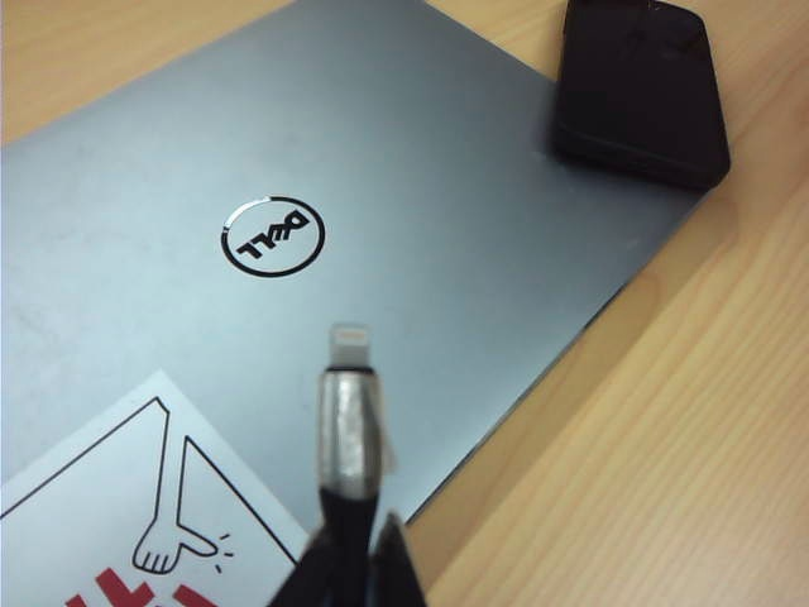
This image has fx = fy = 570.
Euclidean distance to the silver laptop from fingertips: 186 mm
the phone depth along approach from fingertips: 212 mm
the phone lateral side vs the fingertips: right
